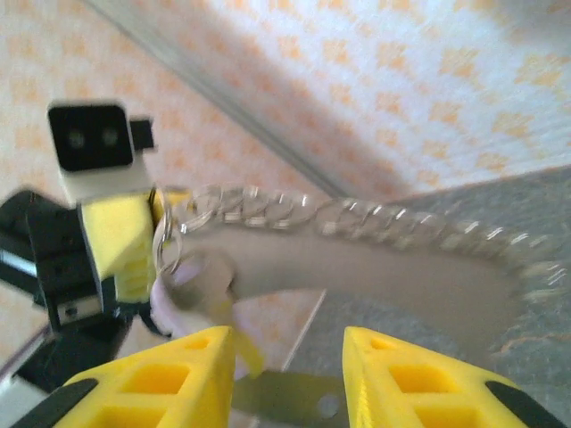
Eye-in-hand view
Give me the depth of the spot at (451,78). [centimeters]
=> 49
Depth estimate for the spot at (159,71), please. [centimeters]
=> 81
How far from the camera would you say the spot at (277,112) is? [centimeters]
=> 81
